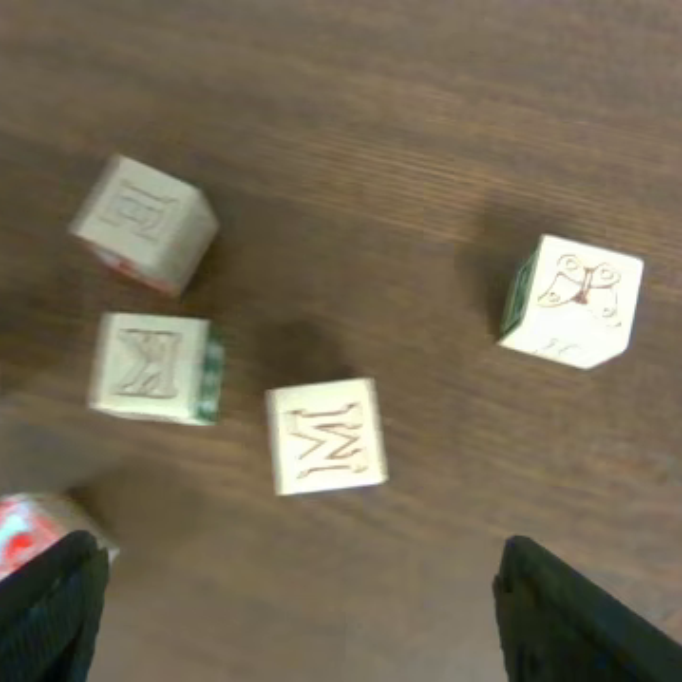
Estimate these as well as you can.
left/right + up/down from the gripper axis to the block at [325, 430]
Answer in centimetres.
right by 0.8 cm, then down by 2.7 cm
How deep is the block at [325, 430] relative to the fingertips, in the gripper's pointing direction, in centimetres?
8.0 cm
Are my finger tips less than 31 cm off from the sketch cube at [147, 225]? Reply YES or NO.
YES
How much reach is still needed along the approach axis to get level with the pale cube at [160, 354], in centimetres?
9.6 cm
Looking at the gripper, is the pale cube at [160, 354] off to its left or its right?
left
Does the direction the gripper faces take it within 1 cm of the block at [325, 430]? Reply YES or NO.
NO
